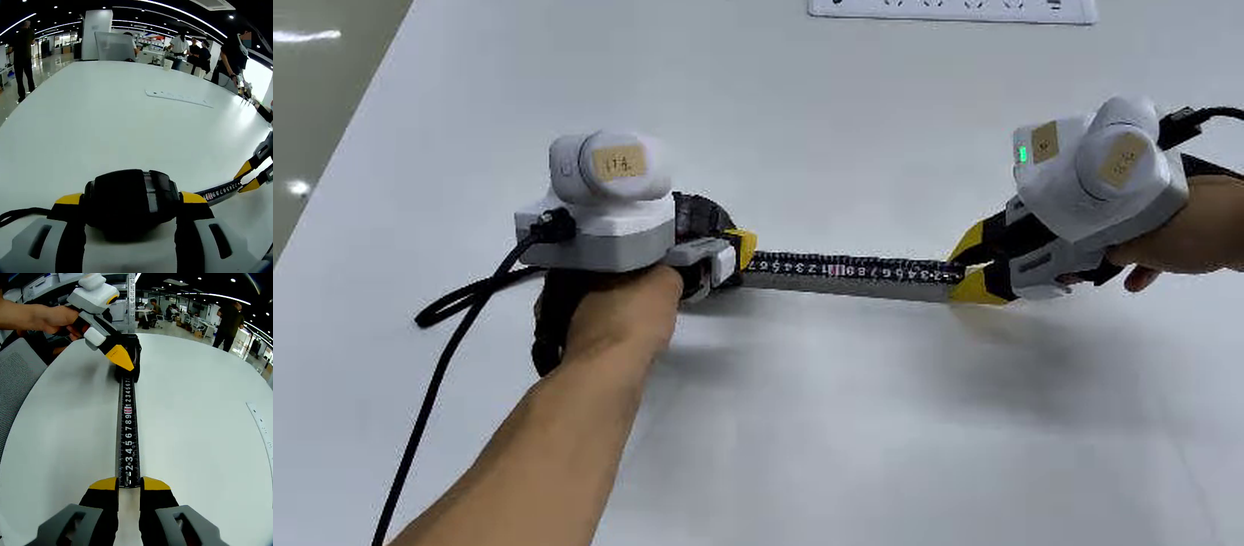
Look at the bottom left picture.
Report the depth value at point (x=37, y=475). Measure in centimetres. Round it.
about 11 centimetres
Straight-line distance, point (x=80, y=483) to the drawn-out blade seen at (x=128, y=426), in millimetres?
about 94 millimetres
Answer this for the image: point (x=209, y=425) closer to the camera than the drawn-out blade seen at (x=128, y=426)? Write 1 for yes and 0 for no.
0
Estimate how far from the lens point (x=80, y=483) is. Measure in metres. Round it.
about 0.11 metres
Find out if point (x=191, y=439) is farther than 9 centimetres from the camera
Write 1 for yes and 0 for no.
1
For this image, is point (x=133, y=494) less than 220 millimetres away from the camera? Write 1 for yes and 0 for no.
1
